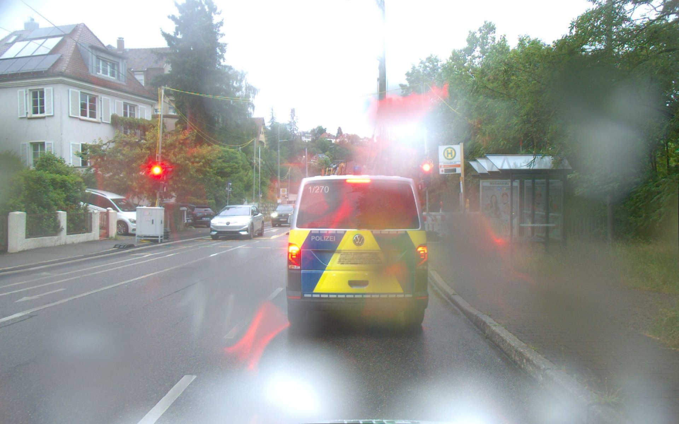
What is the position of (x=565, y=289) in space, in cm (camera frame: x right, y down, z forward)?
(395, 138, 1024)

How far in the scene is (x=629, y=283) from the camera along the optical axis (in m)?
10.4

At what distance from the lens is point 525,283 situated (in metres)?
10.9

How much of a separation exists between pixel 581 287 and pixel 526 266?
246 cm

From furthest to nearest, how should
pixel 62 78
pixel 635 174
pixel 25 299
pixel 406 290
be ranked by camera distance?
pixel 62 78
pixel 635 174
pixel 25 299
pixel 406 290

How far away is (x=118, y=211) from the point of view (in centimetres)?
2362

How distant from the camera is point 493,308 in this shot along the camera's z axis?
8454 mm

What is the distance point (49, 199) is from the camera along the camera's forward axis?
19.2 meters

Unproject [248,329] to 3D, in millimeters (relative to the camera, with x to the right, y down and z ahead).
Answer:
(-1238, 1481, 7324)

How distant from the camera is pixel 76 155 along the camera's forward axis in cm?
3452

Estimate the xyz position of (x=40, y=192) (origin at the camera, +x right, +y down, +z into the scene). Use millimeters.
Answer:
(-10026, -508, 18785)

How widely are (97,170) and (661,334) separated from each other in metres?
32.7

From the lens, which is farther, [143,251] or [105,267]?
[143,251]

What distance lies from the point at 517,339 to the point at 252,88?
60801mm

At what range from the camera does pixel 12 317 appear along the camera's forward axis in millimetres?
7692

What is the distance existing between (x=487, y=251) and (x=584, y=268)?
6000 mm

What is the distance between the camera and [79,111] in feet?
114

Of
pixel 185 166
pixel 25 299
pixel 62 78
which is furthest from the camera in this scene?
pixel 62 78

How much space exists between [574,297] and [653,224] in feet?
35.7

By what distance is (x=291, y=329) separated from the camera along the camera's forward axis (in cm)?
686

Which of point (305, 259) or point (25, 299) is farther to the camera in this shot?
point (25, 299)

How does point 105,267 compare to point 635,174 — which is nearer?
point 105,267

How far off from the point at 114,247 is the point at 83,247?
97 cm
